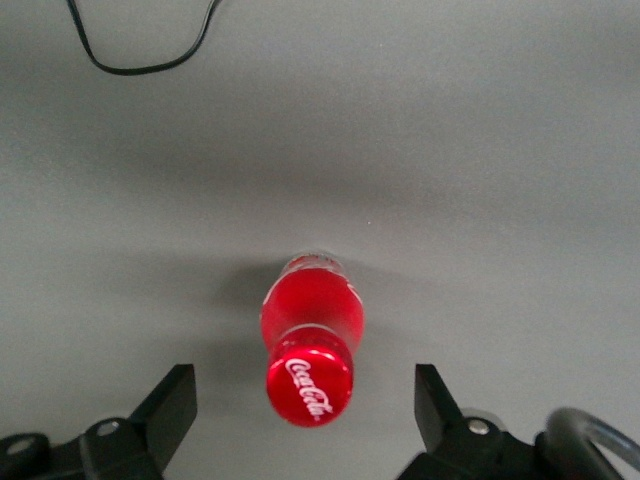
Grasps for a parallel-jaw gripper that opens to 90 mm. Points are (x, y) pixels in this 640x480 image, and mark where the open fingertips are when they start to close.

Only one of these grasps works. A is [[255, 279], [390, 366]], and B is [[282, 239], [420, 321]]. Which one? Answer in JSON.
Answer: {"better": "A", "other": "slips"}

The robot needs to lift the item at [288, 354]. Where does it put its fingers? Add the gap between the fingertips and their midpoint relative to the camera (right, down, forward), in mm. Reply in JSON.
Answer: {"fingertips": [[241, 348], [376, 343]], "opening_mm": 47, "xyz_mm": [-5, 37, 134]}

